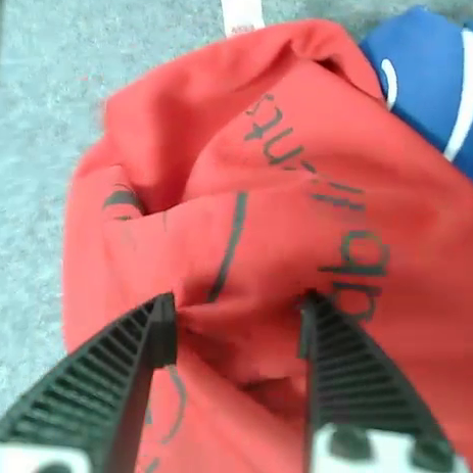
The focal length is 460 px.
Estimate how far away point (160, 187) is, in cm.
19.4
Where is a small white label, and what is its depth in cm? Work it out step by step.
Pixel: (243, 11)
Edges: (223, 15), (262, 7)
Span in pixels = √((262 − 223)² + (15 − 7)²) = 40 px
Real span ≈ 2.0 cm
Distance = focal length × real span / span in pixels = 460 × 2.0 / 40 = 23.0 cm
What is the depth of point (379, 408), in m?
0.085
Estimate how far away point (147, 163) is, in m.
0.191
